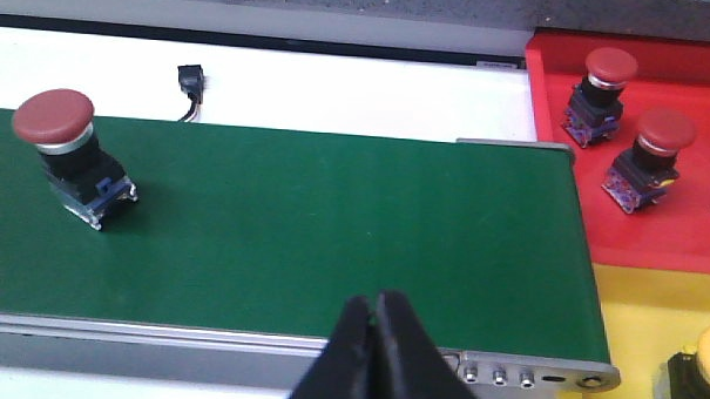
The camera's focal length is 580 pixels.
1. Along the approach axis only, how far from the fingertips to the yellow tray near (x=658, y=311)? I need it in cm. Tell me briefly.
Close to 23.2 cm.
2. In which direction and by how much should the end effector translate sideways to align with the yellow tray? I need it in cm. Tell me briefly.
18.4 cm to the right or so.
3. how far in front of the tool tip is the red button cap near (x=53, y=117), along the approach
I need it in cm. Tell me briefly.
18.3 cm from the fingertips.
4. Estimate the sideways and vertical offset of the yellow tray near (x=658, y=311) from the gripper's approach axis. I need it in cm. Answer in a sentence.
Move the gripper 18.4 cm to the right and 14.3 cm down.
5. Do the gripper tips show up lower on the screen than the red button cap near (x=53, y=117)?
Yes.
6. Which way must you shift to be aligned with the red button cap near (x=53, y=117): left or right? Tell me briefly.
Easy: left.
